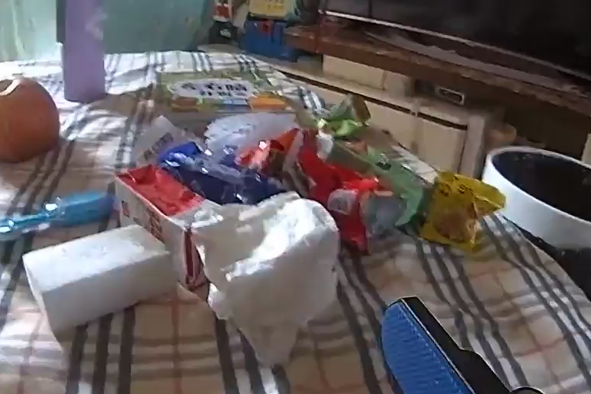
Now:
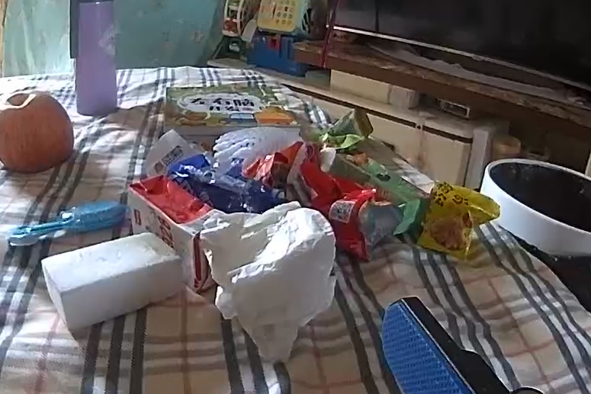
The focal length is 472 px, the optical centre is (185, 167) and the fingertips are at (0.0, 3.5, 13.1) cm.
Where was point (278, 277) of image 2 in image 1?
[276, 275]
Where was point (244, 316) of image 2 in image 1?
[239, 316]
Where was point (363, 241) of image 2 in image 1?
[364, 234]
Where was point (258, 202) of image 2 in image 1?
[253, 192]
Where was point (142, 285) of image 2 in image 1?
[129, 282]
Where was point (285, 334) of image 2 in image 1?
[284, 336]
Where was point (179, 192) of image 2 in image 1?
[169, 182]
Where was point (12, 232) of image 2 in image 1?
out of view
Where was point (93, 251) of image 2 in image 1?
[77, 245]
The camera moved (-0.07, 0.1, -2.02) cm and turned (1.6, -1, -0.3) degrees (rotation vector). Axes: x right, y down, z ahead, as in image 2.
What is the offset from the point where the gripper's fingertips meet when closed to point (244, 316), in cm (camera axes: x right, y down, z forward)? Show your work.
Match in image 1: (239, 316)
Lens distortion: small
Corrected for the turn = (239, 316) rotated by (-1.6, 1, 0.3) degrees = (247, 331)
Parallax in y = 331 - 316 = 15 px
Pixels from centre = 331 - 167 = 164 px
Depth = (focal length × move down - pixels from centre × move ahead) / parallax = (472 × 0.1 - 164 × (-2.02)) / 15 = (47.2 - (-331.28)) / 15 = 378.48 / 15 = 25.2 cm
Right of the camera ≈ 3.3 cm
Down from the camera ≈ 8.3 cm
Offset = (right, down, depth) - fingertips = (3.3, 8.3, 25.2) - (0.0, 3.5, 13.1) = (3.3, 4.8, 12.1) cm
Between the fingers? no
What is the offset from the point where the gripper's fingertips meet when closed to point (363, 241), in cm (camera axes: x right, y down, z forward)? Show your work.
Match in image 1: (364, 234)
Lens distortion: small
Corrected for the turn = (364, 234) rotated by (-1.6, 1, 0.3) degrees = (374, 249)
Parallax in x = 374 - 363 = 11 px
Pixels from centre = 374 - 185 = 189 px
Depth = (focal length × move right - pixels from centre × move ahead) / parallax = (472 × (-0.07) - 189 × (-2.02)) / 11 = (-33.04 - (-381.78)) / 11 = 348.74 / 11 = 31.7 cm
Right of the camera ≈ 12.7 cm
Down from the camera ≈ 5.3 cm
Offset = (right, down, depth) - fingertips = (12.7, 5.3, 31.7) - (0.0, 3.5, 13.1) = (12.7, 1.8, 18.6) cm
Between the fingers? no
